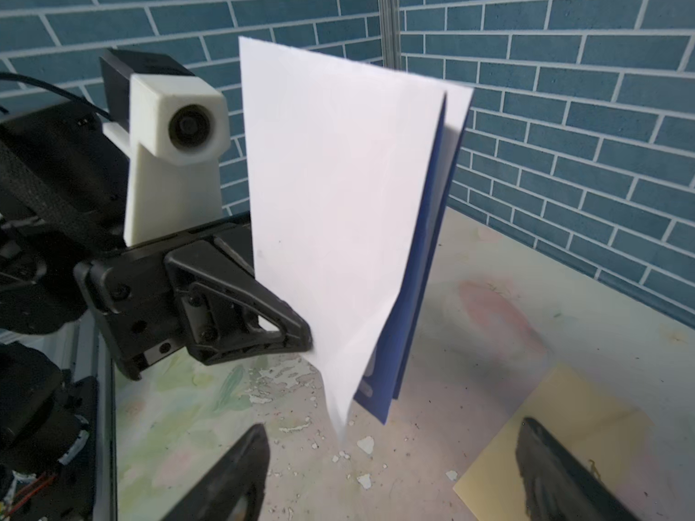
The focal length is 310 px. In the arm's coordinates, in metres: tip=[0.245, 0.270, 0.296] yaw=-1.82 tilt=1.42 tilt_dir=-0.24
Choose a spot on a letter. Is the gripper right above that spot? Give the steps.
Letter: at (337, 200)
Where the gripper would land: below the picture
Gap right in the picture ≈ -0.010 m
Gap up in the picture ≈ 0.049 m
Picture right, in the arm's axes = (cos(yaw), sin(yaw)) = (cos(-1.82), sin(-1.82)) = (-0.247, -0.969)
Picture up, in the arm's axes = (-sin(yaw), cos(yaw)) = (0.969, -0.247)
Move = gap right × picture right + gap up × picture up = -0.010 × (-0.247, -0.969) + 0.049 × (0.969, -0.247) = (0.050, -0.002) m
Goal = tip + move = (0.245, 0.270) + (0.050, -0.002) = (0.295, 0.268) m
Distance to move = √(0.050² + (-0.002)²) = 0.050 m
Lined up (within 0.02 m)? 0.050 ≥ 0.02, so no
